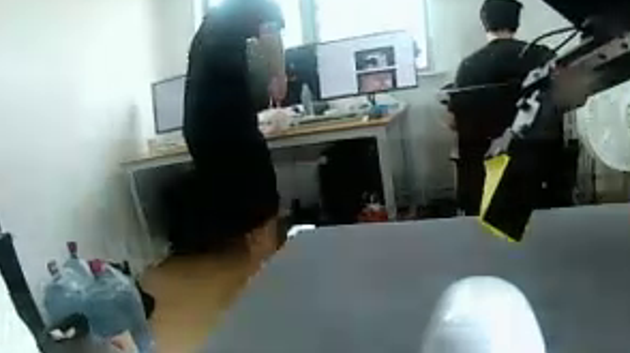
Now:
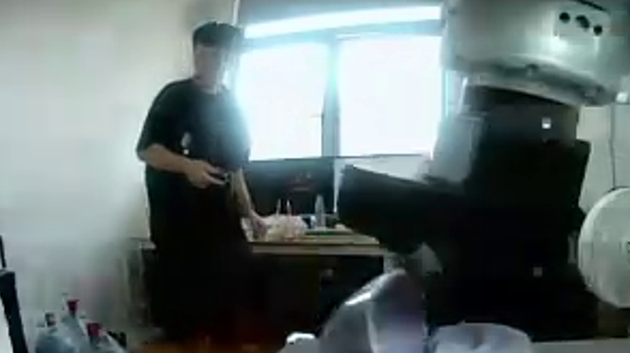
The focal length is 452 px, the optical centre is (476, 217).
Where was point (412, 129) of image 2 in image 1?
[392, 6]
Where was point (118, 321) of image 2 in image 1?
[121, 248]
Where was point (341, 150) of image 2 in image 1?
[321, 36]
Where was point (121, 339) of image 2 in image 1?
[125, 268]
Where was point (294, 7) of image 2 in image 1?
out of view
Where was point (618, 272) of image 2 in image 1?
[619, 136]
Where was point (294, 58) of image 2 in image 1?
out of view
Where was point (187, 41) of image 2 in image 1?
out of view
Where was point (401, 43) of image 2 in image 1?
out of view
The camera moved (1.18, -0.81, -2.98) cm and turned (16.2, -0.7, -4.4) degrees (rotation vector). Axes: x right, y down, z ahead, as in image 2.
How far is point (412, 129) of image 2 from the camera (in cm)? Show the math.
Same point in image 1: (392, 6)
Lens distortion: too large to triangulate
Depth by eye ≈ 290.8 cm
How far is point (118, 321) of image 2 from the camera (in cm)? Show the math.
Same point in image 1: (121, 248)
Lens distortion: too large to triangulate
Depth by eye ≈ 201.6 cm
